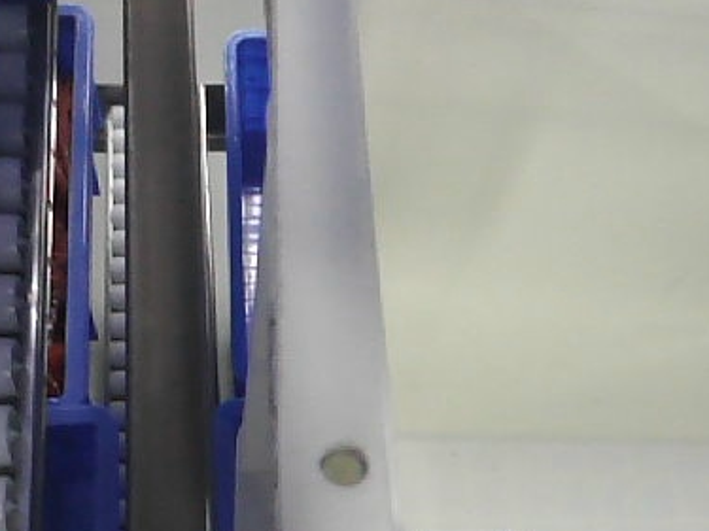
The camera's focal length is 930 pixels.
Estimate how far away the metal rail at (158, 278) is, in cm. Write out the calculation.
True size ≈ 3.8 cm
Endpoints: (129, 278), (208, 278)
Apparent size = 208 - 129 = 79 px
Distance from the camera = focal length * true size / apparent size = 930 * 3.8 / 79 = 44.7 cm
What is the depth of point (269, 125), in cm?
15.4
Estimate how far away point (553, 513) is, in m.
0.362
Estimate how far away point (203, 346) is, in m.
0.446
